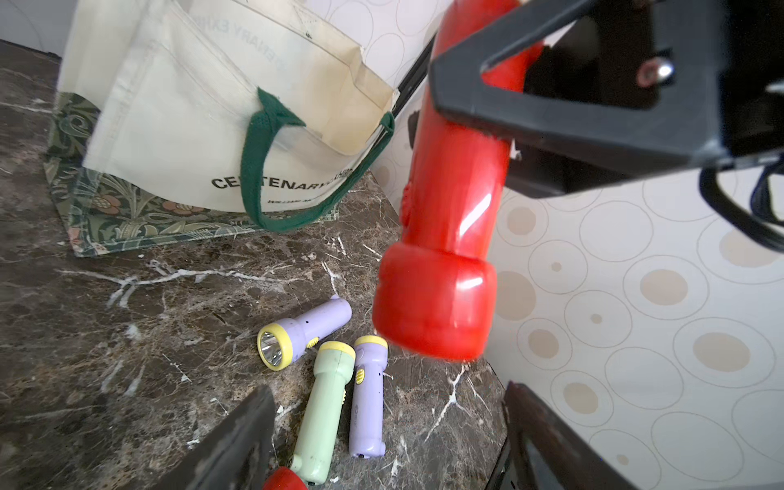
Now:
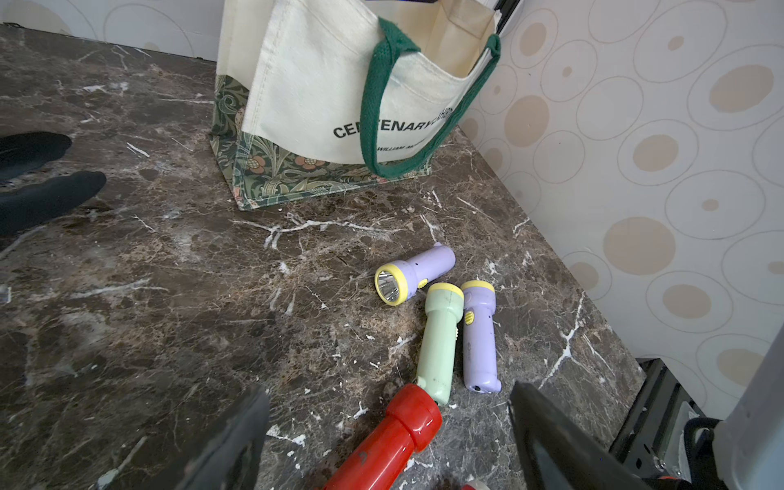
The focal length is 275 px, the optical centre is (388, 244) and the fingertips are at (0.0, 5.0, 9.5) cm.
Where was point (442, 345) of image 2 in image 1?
[325, 414]
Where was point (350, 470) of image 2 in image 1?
out of view
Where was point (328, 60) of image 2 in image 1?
[200, 114]
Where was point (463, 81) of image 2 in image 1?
[355, 153]
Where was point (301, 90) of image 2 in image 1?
[169, 135]
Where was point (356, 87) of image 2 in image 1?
[236, 145]
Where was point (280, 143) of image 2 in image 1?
[141, 185]
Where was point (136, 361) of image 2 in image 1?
out of view
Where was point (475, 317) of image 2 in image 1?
[365, 375]
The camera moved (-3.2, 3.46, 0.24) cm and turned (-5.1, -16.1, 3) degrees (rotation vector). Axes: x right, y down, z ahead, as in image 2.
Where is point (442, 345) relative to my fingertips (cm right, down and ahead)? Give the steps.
Same point in image 1: (325, 414)
Lens distortion: small, but non-square pixels can throw off triangulation
Estimated depth ~ 29.1 cm
Right of the camera ~ 5.7 cm
Down from the camera ~ 10.0 cm
Offset = (right, down, depth) - fingertips = (5.7, 10.0, 29.1) - (0.0, 5.0, 9.5) = (5.7, 5.0, 19.6) cm
Between the fingers? no
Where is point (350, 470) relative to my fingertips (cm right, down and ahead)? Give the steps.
Same point in image 1: out of view, so can't triangulate
Estimated depth ~ 20.6 cm
Right of the camera ~ -2.8 cm
Down from the camera ~ 15.9 cm
Offset = (right, down, depth) - fingertips = (-2.8, 15.9, 20.6) - (0.0, 5.0, 9.5) = (-2.8, 10.9, 11.1) cm
Between the fingers? no
